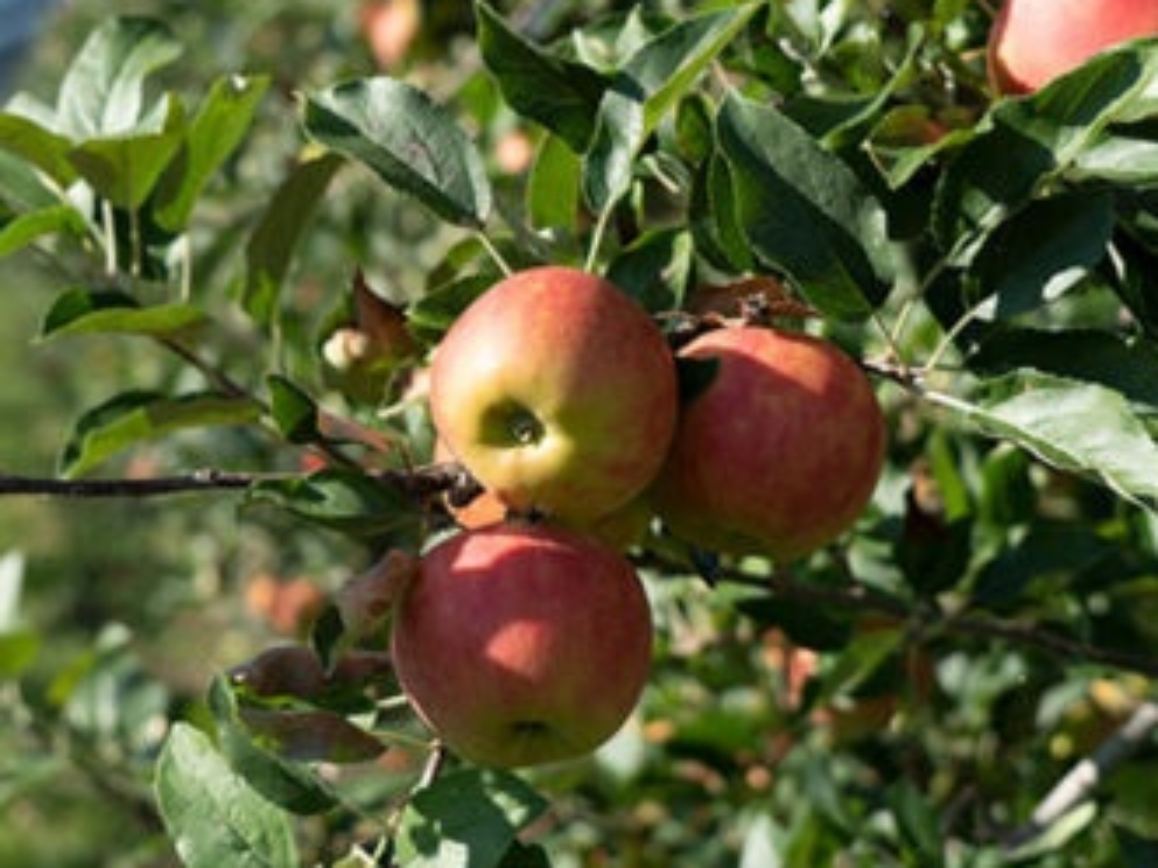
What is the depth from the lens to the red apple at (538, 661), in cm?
69.9
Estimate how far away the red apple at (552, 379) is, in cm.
67.8
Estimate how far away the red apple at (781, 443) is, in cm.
70.1
